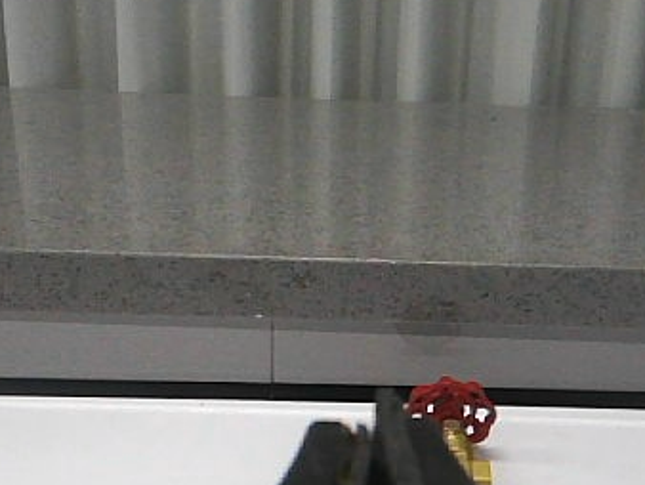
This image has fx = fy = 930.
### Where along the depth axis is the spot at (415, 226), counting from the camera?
That's 0.63 m.

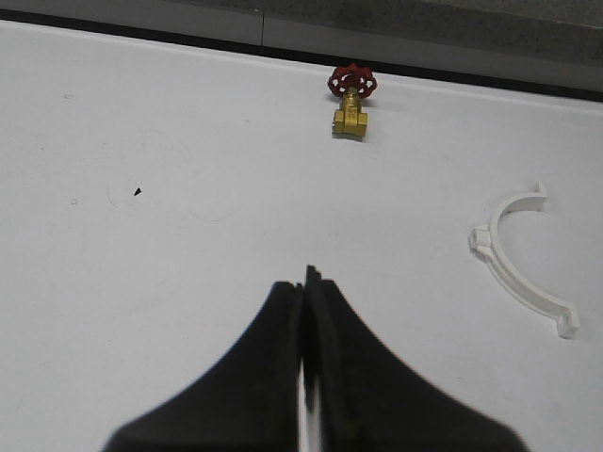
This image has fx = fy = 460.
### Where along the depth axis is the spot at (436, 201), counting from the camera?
That's 0.44 m.

